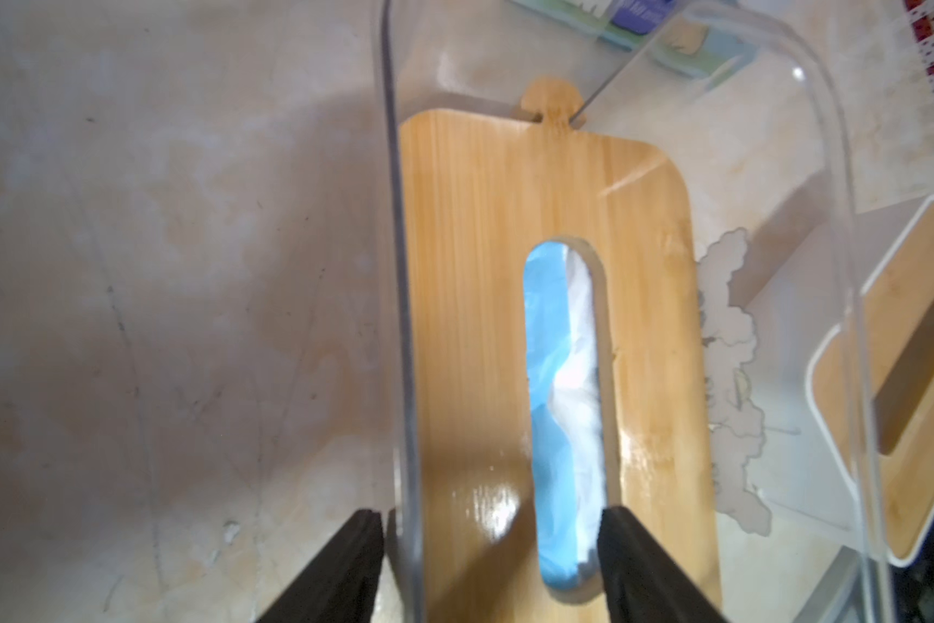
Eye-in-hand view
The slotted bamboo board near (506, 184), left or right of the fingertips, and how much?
right 0.5 cm
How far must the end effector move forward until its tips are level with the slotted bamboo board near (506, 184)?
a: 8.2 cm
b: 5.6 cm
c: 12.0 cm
b
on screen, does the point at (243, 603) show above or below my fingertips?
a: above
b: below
b
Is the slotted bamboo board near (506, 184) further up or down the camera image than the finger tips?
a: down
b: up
b
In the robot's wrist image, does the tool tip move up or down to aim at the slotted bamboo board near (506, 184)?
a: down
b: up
b
